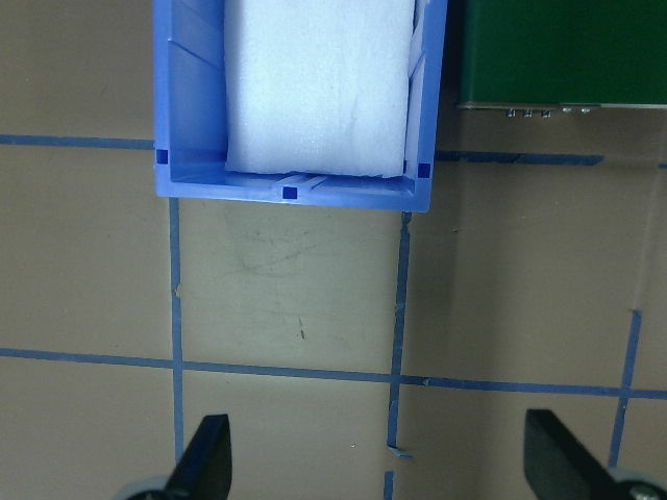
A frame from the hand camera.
Estimate the camera's range to the point at <140, 334>. Roughly is fine. Say it as you would aloud.

Twenty-one inches.

The point at <265, 47> is how far from the camera? Roughly is fine. Say it as you would aloud.

Seventeen inches.

Assess if the point at <302, 199> is at a larger distance from the camera than the point at <152, 354>. Answer yes or no.

No.

Compute the depth of the point at <183, 360> in camera coordinates. Roughly is fine. Say it as you would aloud.

Twenty-one inches.

